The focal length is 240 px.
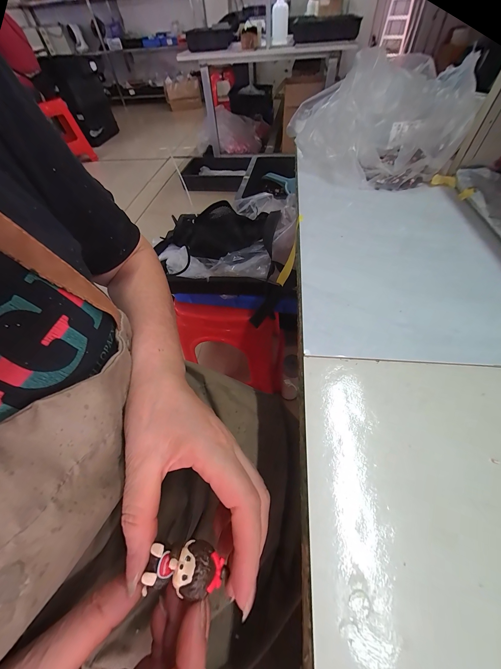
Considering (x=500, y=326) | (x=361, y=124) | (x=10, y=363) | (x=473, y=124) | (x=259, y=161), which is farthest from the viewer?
(x=259, y=161)

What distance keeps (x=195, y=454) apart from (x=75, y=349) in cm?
9.5

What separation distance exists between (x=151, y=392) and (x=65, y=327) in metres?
0.069

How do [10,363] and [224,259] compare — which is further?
[224,259]

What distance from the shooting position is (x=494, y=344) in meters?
0.204

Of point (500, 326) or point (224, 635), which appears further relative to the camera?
point (224, 635)

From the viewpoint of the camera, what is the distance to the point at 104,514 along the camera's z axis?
0.469 ft

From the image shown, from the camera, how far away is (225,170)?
92.12 inches

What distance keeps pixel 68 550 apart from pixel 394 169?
529 mm

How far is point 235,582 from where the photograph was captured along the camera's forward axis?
4.96 inches

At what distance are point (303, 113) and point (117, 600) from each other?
722 millimetres

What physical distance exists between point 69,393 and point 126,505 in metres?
0.077

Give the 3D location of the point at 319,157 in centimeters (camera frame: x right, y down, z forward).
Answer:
(11.2, -29.0, 40.1)

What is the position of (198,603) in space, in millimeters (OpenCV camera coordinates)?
(-28, 147, 133)

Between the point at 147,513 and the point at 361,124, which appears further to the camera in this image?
the point at 361,124

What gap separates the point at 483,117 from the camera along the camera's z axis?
31.5 cm

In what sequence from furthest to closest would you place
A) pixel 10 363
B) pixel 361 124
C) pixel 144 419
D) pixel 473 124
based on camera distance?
1. pixel 361 124
2. pixel 473 124
3. pixel 144 419
4. pixel 10 363

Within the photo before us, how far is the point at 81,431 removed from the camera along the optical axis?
0.445 feet

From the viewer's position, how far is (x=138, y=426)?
165 mm

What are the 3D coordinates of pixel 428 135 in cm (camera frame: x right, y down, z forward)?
(23.9, -26.7, 32.9)

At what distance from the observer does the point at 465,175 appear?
0.347m

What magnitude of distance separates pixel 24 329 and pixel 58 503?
8.8 cm

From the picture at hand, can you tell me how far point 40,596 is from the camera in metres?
0.111
